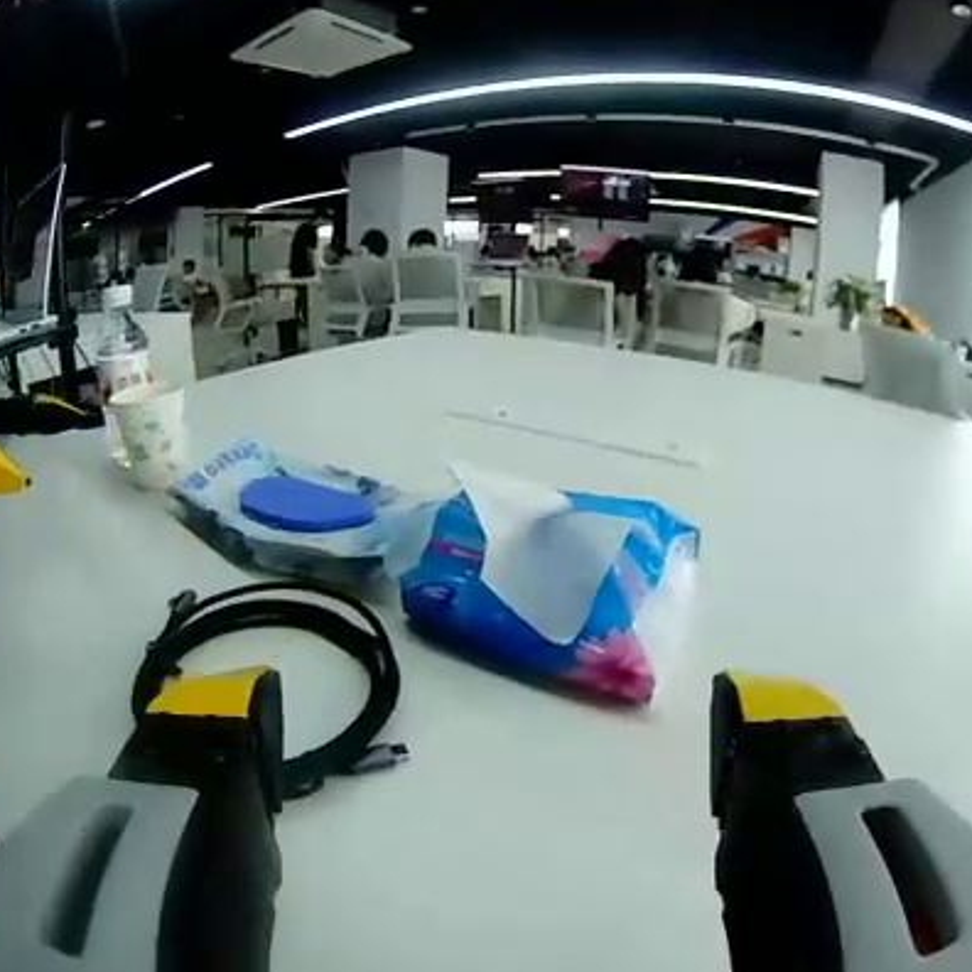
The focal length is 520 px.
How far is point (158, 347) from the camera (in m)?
1.82
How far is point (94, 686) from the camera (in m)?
0.18
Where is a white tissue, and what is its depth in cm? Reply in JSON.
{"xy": [551, 555], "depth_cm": 23.4}
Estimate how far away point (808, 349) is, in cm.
273.1
